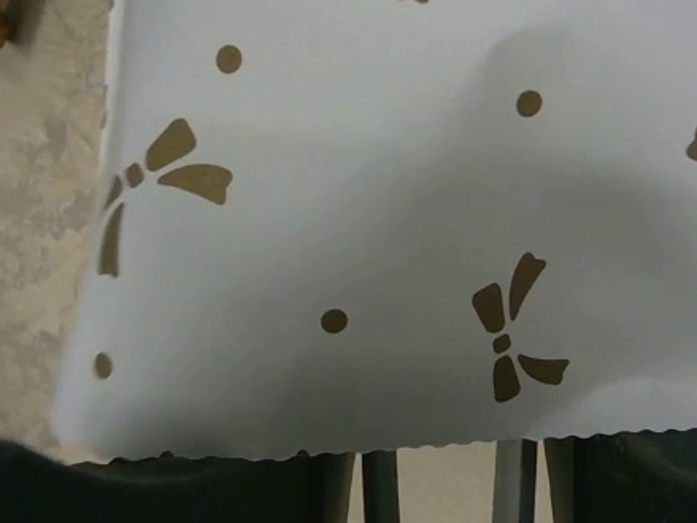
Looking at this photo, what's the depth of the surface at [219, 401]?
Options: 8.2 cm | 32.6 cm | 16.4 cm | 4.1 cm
8.2 cm
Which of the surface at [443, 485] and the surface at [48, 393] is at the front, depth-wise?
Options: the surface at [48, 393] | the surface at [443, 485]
the surface at [443, 485]
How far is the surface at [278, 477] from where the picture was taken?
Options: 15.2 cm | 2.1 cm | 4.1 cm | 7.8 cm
7.8 cm
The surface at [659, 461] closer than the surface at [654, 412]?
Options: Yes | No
Yes
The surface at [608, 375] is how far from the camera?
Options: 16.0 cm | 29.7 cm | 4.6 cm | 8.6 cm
8.6 cm
